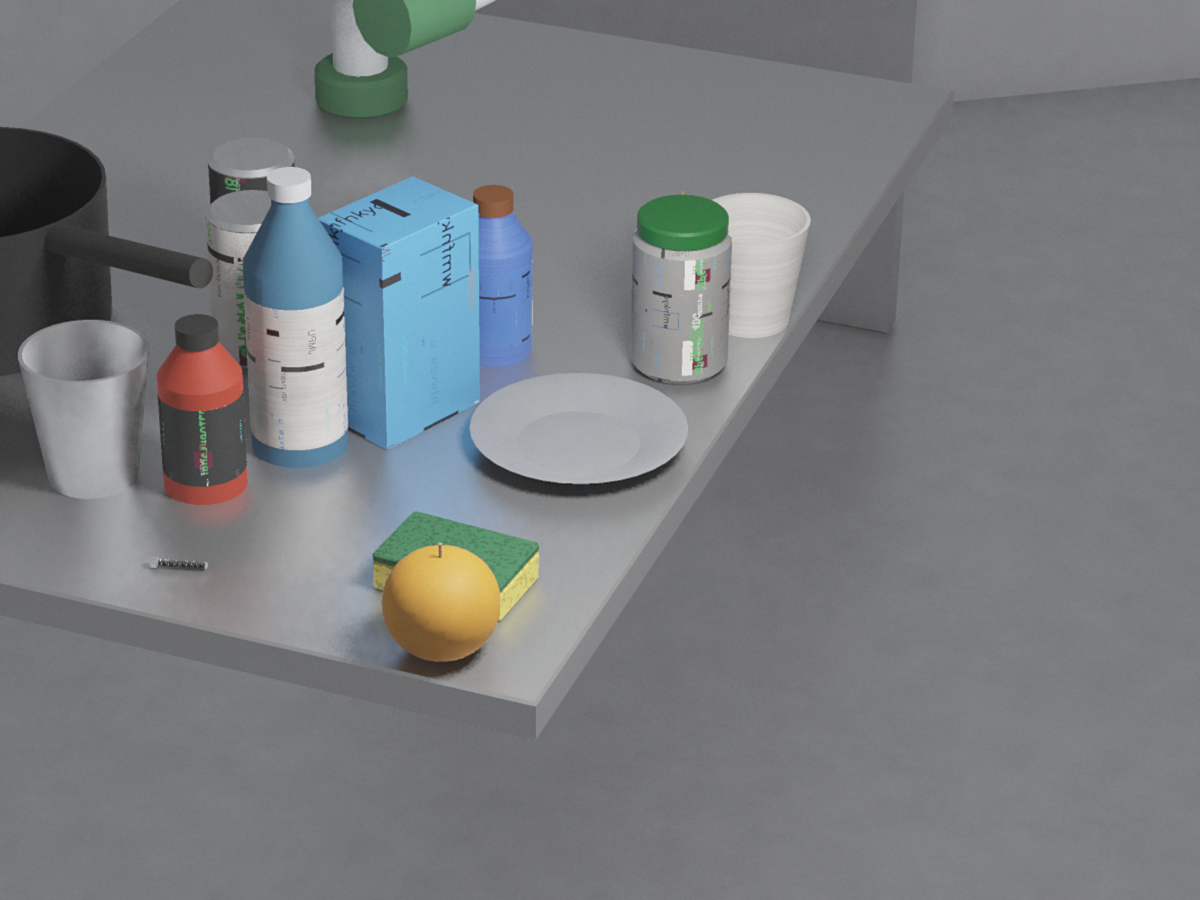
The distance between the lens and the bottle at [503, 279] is 7.8 feet.
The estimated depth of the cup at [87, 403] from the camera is 7.2 feet.
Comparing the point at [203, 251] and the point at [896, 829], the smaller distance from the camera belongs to the point at [203, 251].
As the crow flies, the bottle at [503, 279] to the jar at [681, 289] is 0.4 feet.
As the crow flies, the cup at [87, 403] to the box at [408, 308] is 0.8 feet.
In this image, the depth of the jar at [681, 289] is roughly 7.7 feet.
